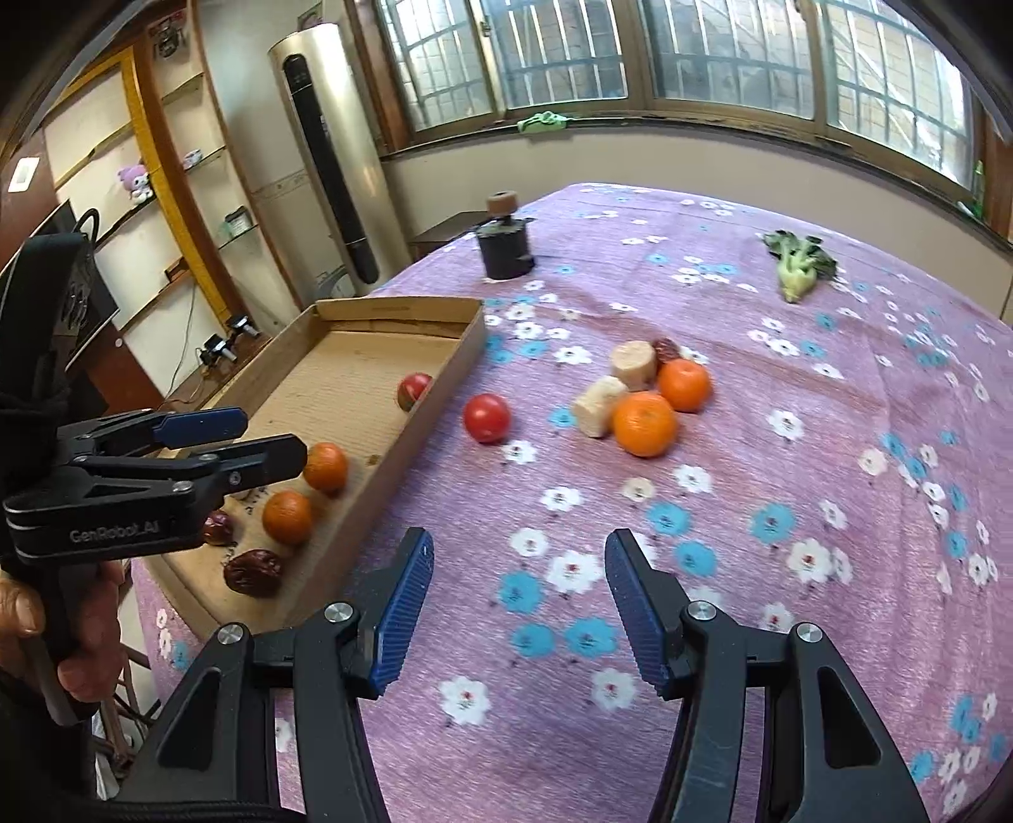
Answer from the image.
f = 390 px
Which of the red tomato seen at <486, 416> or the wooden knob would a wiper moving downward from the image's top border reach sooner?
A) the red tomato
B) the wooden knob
B
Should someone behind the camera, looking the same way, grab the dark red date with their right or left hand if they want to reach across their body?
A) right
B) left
A
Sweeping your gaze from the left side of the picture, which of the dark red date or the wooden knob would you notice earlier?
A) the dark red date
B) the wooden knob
A
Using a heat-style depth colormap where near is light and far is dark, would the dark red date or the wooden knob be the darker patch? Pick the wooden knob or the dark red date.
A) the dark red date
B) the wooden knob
B
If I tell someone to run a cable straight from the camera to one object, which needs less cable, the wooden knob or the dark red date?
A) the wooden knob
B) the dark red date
B
